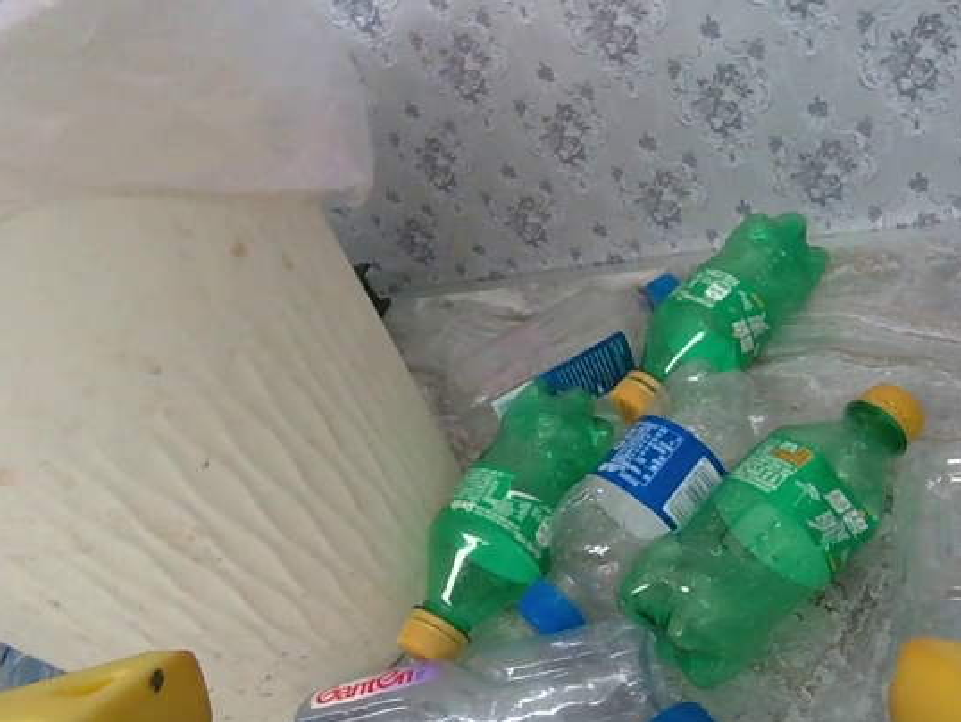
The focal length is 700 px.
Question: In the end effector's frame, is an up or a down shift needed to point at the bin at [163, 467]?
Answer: down

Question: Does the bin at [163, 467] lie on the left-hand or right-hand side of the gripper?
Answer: left

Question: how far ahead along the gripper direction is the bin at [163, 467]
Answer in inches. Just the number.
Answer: 6

